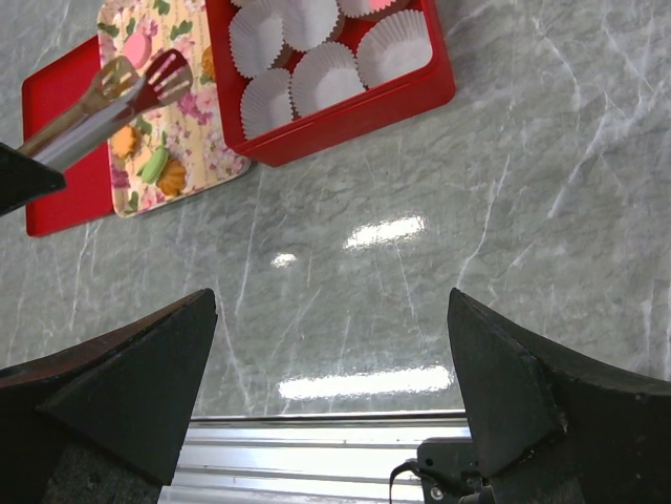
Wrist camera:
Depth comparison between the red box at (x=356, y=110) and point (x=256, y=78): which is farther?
Point (x=256, y=78)
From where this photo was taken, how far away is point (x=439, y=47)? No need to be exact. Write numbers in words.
Thirty centimetres
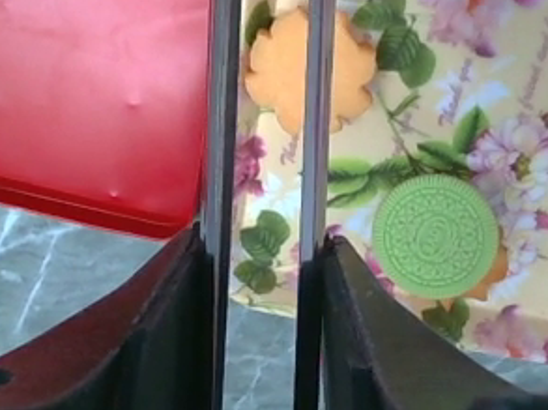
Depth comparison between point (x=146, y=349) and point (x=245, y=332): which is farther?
Point (x=245, y=332)
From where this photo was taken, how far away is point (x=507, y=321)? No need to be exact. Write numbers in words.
Twenty-nine centimetres
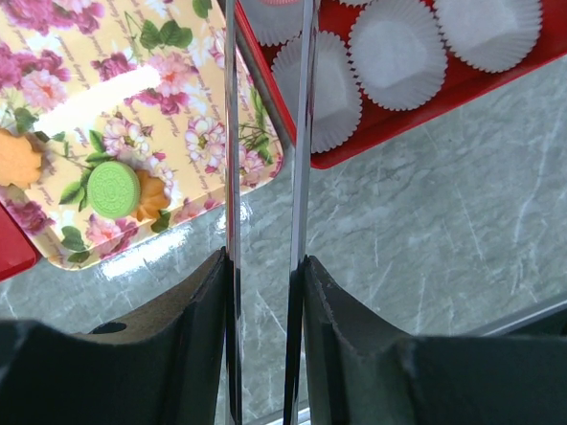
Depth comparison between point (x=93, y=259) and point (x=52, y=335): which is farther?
Point (x=93, y=259)
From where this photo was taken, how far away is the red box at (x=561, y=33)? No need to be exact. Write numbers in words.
Twenty-five centimetres
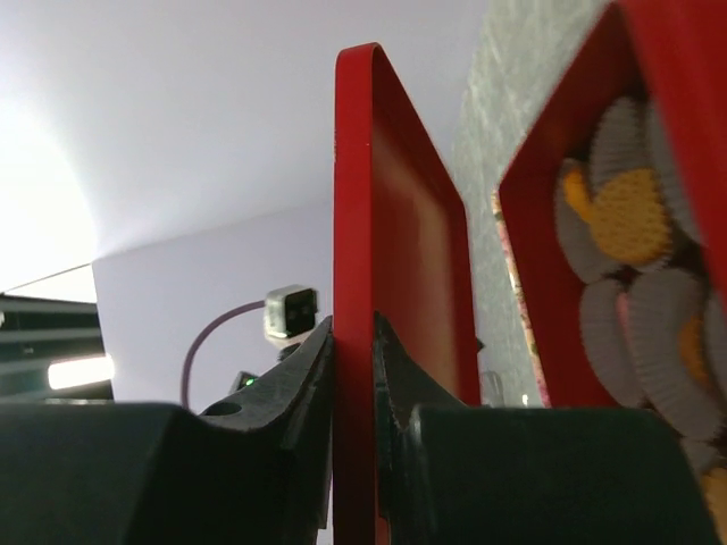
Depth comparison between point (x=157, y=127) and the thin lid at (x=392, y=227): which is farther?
Point (x=157, y=127)
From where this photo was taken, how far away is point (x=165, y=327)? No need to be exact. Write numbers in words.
One hundred three centimetres
